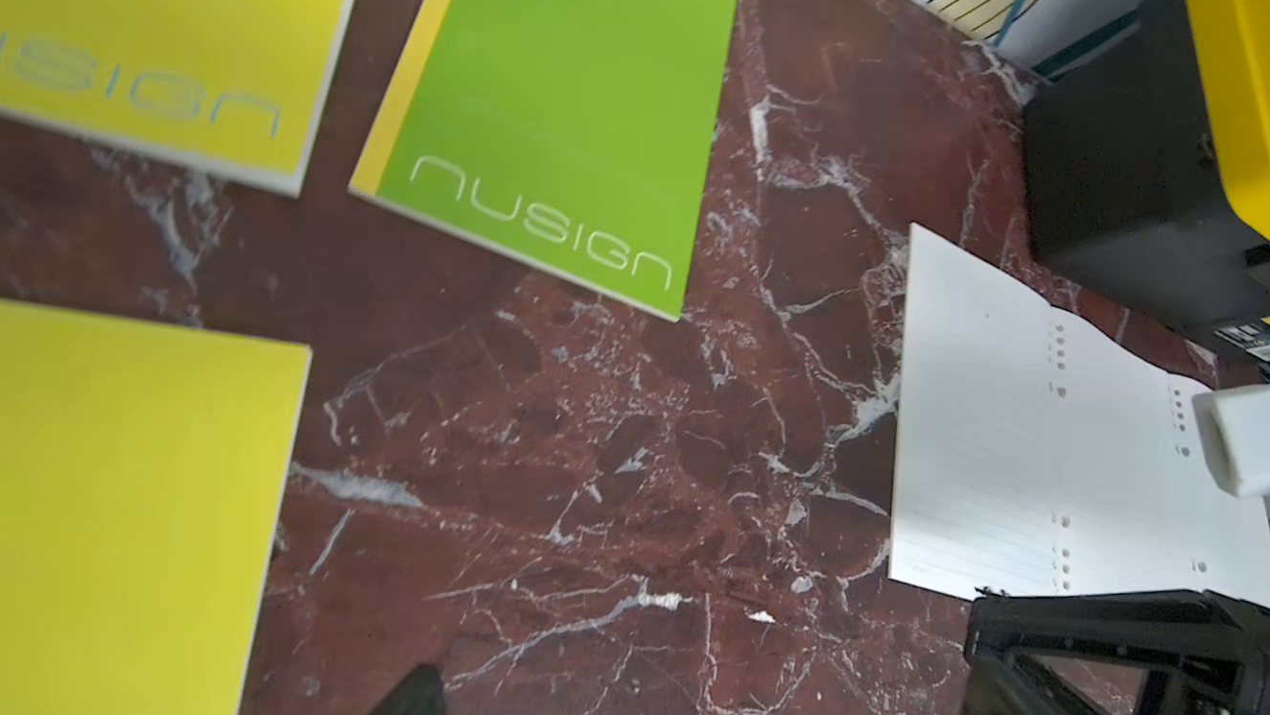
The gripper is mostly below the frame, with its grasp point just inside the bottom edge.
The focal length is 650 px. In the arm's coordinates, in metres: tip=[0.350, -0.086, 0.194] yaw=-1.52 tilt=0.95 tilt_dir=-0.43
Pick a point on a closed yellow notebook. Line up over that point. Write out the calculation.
Closed yellow notebook: at (12, 547)
Going straight down, the gripper lands at: (439, 612)
Offset right in the picture ≈ -0.118 m
Offset up in the picture ≈ 0.020 m
Picture right, in the arm's axes = (cos(yaw), sin(yaw)) = (cos(-1.52), sin(-1.52)) = (0.051, -0.999)
Picture up, in the arm's axes = (-sin(yaw), cos(yaw)) = (0.999, 0.051)
Move = offset right × picture right + offset up × picture up = -0.118 × (0.051, -0.999) + 0.020 × (0.999, 0.051) = (0.014, 0.119) m
Target = tip + move = (0.350, -0.086) + (0.014, 0.119) = (0.364, 0.033) m
Distance to move = √(0.014² + 0.119²) = 0.120 m
Lined up before moving (within 0.02 m)? 0.120 ≥ 0.02, so no
